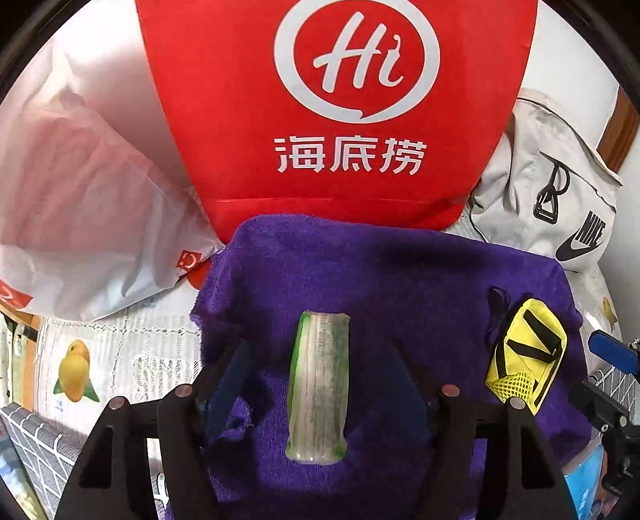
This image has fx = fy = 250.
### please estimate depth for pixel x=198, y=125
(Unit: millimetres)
119 mm.

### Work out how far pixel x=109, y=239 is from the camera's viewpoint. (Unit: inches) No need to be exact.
5 in.

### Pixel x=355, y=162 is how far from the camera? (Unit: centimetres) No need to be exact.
15 cm.

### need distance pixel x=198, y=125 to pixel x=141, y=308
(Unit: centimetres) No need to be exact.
16 cm.

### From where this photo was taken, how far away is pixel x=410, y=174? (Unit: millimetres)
159 mm.

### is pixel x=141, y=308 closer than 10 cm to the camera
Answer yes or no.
No.

